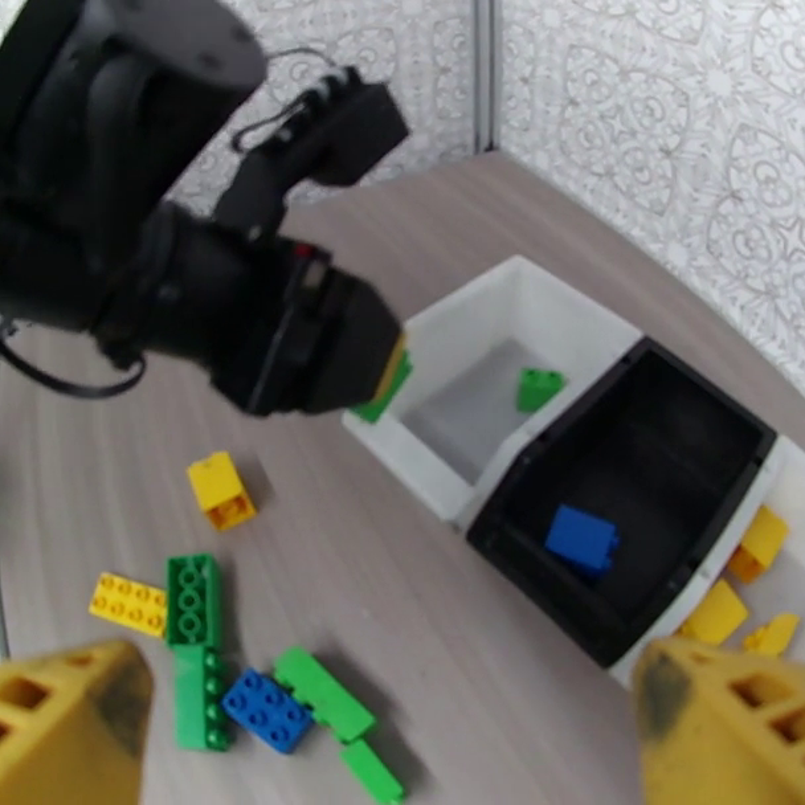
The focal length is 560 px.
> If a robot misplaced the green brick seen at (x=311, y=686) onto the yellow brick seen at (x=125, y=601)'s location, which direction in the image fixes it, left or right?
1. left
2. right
2. right
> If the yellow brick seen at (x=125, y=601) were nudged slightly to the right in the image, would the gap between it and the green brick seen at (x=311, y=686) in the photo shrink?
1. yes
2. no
1. yes
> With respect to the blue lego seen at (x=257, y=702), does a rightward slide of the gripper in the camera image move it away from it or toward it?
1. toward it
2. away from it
2. away from it
